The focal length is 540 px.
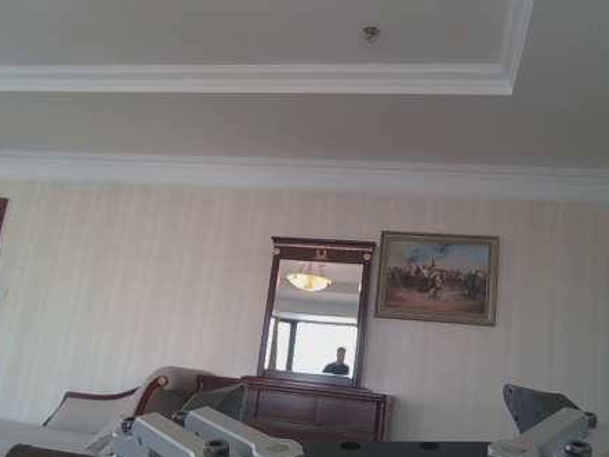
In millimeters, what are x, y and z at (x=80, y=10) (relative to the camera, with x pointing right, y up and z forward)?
(-1080, 1057, 2815)

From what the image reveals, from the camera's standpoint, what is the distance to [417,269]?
3.497 meters

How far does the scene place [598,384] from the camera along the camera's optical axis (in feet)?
9.933

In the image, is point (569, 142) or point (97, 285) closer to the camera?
point (569, 142)

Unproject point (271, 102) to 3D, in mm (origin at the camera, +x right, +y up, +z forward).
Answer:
(-181, 712, 3181)

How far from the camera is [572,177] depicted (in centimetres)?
343.8

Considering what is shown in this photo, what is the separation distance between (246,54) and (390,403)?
7.178ft

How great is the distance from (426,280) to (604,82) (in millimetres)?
1542

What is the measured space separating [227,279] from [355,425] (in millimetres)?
1423

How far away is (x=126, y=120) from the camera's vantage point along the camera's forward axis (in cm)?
367.5

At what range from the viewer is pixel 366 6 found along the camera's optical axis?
8.105 ft

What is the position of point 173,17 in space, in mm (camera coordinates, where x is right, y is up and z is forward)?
(-624, 1014, 2750)

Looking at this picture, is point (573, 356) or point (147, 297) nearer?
point (573, 356)

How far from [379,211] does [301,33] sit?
1.374 meters

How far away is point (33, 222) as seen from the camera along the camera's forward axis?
4297 millimetres

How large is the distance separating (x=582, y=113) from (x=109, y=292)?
3.273 meters

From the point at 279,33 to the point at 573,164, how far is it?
2005mm

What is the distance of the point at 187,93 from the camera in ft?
10.546

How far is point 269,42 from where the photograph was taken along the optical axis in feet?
9.272

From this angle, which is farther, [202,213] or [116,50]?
[202,213]

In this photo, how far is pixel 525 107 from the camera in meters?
2.844
